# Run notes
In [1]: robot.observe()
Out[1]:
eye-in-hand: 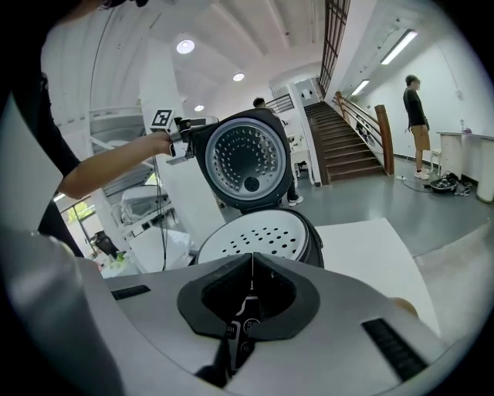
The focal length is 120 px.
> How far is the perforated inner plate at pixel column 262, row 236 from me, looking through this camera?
29.2 cm.
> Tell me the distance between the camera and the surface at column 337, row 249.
31.6 cm.
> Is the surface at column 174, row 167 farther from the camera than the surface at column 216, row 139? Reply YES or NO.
YES.
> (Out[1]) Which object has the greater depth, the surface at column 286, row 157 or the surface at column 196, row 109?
The surface at column 196, row 109.
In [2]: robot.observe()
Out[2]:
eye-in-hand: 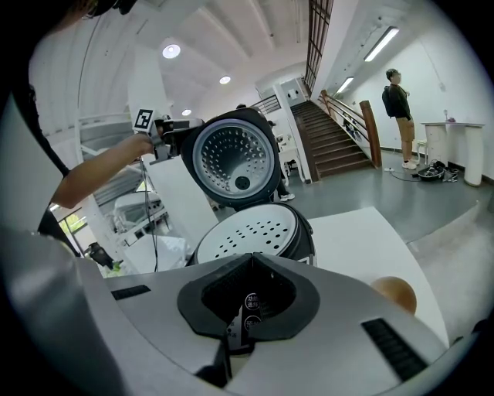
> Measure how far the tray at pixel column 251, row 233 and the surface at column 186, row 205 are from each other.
66.4 cm.
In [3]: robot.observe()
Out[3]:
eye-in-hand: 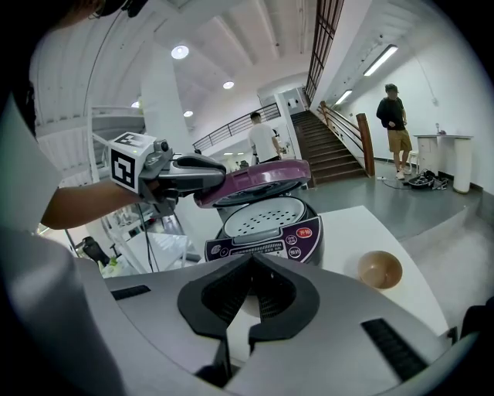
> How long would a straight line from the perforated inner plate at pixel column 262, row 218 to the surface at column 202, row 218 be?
66.3 cm.
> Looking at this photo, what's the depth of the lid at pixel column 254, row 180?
18.7 cm.
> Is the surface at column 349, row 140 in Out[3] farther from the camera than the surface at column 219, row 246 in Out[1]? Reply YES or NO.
YES.
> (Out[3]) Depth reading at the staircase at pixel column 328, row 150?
267.5 cm.
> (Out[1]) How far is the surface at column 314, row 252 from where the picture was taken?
15.6 cm.
